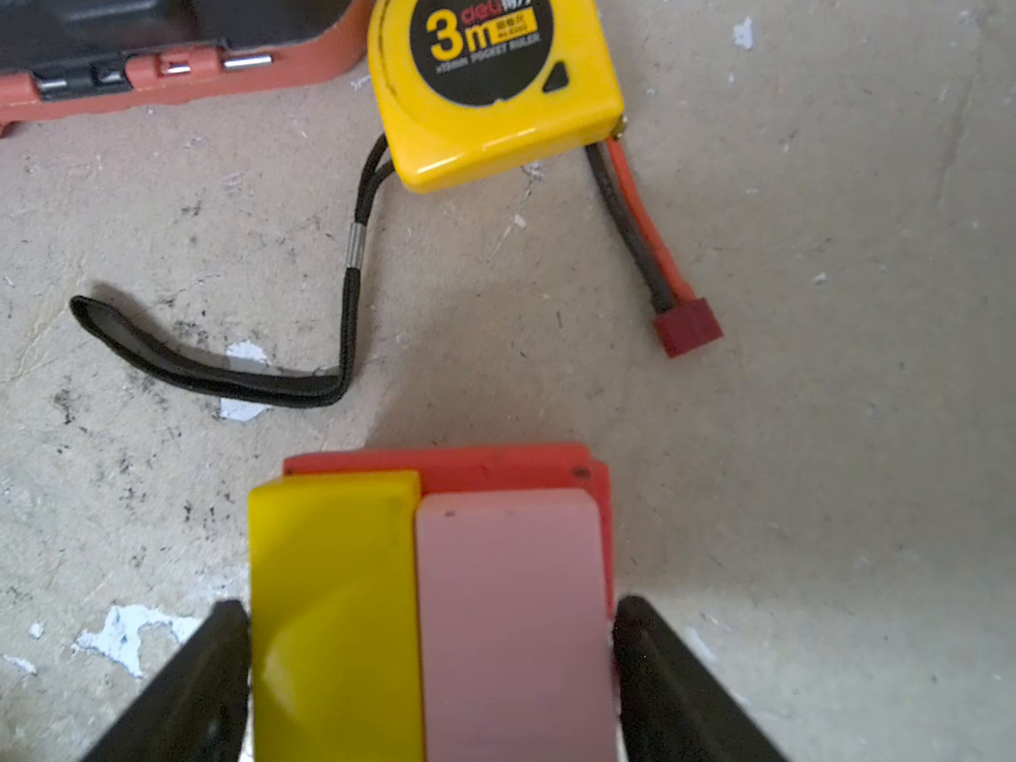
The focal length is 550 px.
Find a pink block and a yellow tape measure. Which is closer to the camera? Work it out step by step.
Pink block: pixel (514, 629), depth ≈ 8.6 cm
Yellow tape measure: pixel (492, 72), depth ≈ 13.4 cm
Compare the depths: 8.6 < 13.4
Closer to the camera: pink block
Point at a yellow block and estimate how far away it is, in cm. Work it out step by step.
Position in the image: (333, 578)
Opposite edges: (252, 645), (418, 641)
Size in the image = √((418 - 252)² + (645 - 641)²) = 166 px
Physical size ≈ 2.7 cm
Distance = focal length · physical size / size in the image = 550 · 2.7 / 166 = 8.9 cm
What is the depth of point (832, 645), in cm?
13.3
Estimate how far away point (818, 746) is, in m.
0.131
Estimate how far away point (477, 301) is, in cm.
15.3
